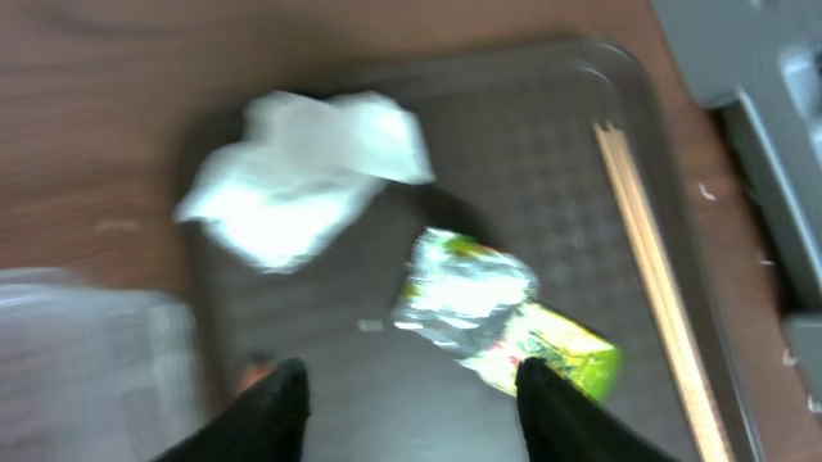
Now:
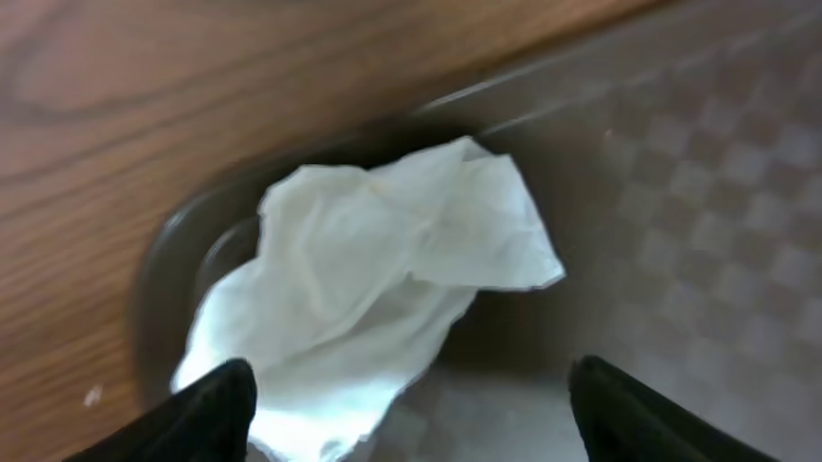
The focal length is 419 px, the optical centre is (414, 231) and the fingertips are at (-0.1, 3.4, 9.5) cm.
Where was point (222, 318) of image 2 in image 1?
[221, 170]
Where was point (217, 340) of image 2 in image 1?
[218, 181]
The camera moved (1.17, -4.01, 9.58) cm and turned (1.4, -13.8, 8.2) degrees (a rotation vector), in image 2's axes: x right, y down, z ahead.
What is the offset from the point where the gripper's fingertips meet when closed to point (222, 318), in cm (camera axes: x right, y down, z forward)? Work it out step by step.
Same point in image 1: (221, 170)
Lens distortion: small
Corrected for the turn = (221, 170) rotated by (-1.4, 13.8, -8.2) degrees = (328, 204)
Shift in y = 204 - 318 = -114 px
Pixels from centre = 204 - 231 = -27 px
Depth = (focal length · move down - pixels from centre · move ahead) / shift = (419 · (-4.01) - (-27) · 9.58) / (-114) = (-1680.19 - (-258.66)) / (-114) = -1421.53 / (-114) = 12.5 cm
Right of the camera = (x - centre x) · depth / focal length = (222 - 414) · 12.5 / 419 = -5.7 cm
Down from the camera = (y - centre y) · depth / focal length = (318 - 231) · 12.5 / 419 = 2.6 cm
From the fingertips = (right, down, depth) - fingertips = (-5.7, 2.6, 12.5) - (-0.1, 3.4, 9.5) = (-5.6, -0.8, 3.0) cm
Between the fingers? no
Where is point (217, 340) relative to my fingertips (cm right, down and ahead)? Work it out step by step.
Same point in image 1: (218, 181)
Lens distortion: small
Corrected for the turn = (218, 181) rotated by (-1.4, 13.8, -8.2) degrees = (327, 214)
Shift in y = 214 - 340 = -126 px
Pixels from centre = 214 - 231 = -17 px
Depth = (focal length · move down - pixels from centre · move ahead) / shift = (419 · (-4.01) - (-17) · 9.58) / (-126) = (-1680.19 - (-162.86)) / (-126) = -1517.33 / (-126) = 12.0 cm
Right of the camera = (x - centre x) · depth / focal length = (217 - 414) · 12.0 / 419 = -5.6 cm
Down from the camera = (y - centre y) · depth / focal length = (340 - 231) · 12.0 / 419 = 3.1 cm
From the fingertips = (right, down, depth) - fingertips = (-5.6, 3.1, 12.0) - (-0.1, 3.4, 9.5) = (-5.5, -0.3, 2.5) cm
Between the fingers? no
